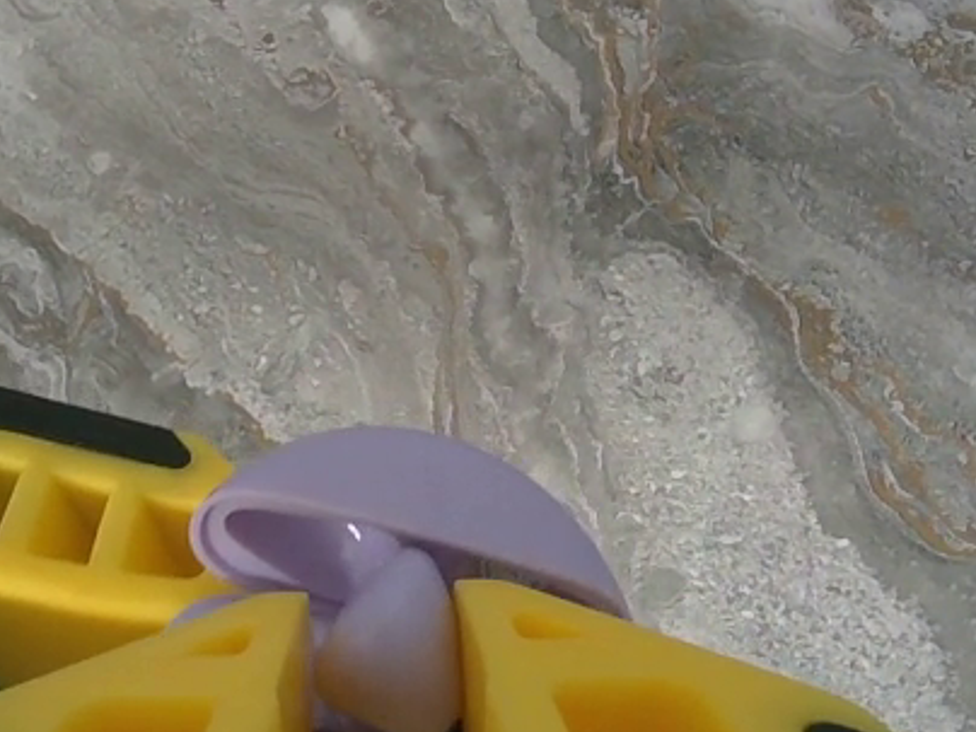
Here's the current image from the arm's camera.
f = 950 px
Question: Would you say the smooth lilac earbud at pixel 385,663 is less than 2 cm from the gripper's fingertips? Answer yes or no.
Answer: yes

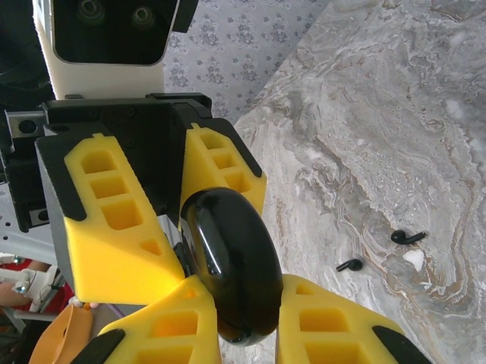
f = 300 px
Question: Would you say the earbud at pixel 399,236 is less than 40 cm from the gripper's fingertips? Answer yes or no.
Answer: yes

